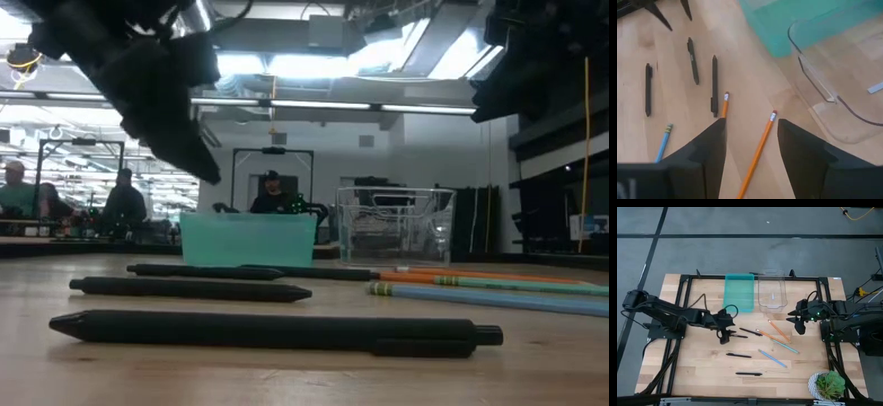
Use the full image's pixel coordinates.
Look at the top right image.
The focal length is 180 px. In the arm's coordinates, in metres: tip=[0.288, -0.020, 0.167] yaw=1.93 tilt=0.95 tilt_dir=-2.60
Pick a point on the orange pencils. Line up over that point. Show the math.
Orange pencils: at (759, 150)
Spot straight below the gripper: (775, 176)
Offset right in the picture ≈ -0.020 m
Offset up in the picture ≈ 0.038 m
Picture right, in the arm's axes = (cos(yaw), sin(yaw)) = (cos(1.93), sin(1.93)) = (-0.352, 0.936)
Picture up, in the arm's axes = (-sin(yaw), cos(yaw)) = (-0.936, -0.352)
Move = offset right × picture right + offset up × picture up = -0.020 × (-0.352, 0.936) + 0.038 × (-0.936, -0.352) = (-0.029, -0.032) m
Goal = tip + move = (0.288, -0.020) + (-0.029, -0.032) = (0.259, -0.052) m
Length of the move = √((-0.029)² + (-0.032)²) = 0.043 m
Lined up to begin with (within 0.02 m)? 0.043 ≥ 0.02, so no
